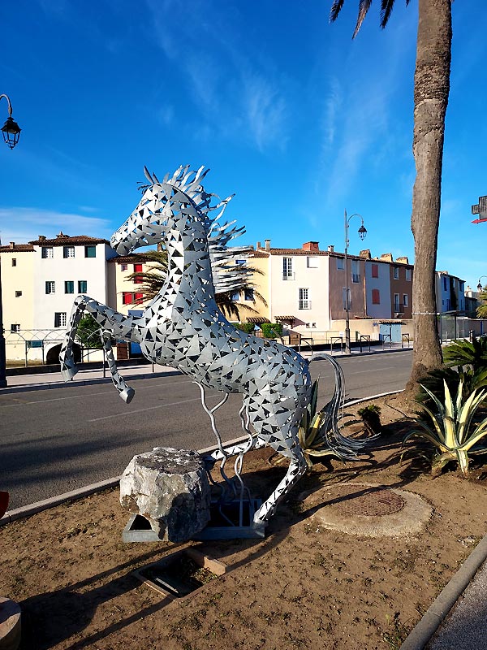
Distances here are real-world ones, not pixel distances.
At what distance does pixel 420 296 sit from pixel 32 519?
307 inches

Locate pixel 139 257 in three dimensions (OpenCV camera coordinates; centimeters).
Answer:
(-592, -385, 2581)

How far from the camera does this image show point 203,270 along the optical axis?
3.98 meters

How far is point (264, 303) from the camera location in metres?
36.3

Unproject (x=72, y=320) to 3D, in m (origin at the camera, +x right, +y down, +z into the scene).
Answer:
(-1.52, -0.04, 4.04)

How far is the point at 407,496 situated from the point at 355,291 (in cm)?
3752

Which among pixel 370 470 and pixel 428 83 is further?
pixel 428 83

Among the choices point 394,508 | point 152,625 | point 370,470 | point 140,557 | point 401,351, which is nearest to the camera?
point 152,625

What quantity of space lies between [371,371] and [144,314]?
15342 millimetres

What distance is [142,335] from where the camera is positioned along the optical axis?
3.90 metres

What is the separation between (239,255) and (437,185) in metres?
6.54

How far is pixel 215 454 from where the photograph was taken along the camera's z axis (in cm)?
474

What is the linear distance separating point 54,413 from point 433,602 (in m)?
9.20

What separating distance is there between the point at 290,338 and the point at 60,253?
18.2m

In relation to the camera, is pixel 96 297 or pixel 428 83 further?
pixel 96 297

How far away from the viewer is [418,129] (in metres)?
9.39

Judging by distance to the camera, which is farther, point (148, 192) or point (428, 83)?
point (428, 83)

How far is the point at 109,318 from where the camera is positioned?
3914 mm

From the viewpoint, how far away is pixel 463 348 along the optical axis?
884cm

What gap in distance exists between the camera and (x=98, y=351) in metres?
23.4

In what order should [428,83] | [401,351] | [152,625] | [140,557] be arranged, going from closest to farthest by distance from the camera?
[152,625] < [140,557] < [428,83] < [401,351]

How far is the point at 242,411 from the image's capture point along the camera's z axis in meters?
4.61

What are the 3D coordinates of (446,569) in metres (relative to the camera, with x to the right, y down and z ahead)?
(1.59, 1.91, 3.56)
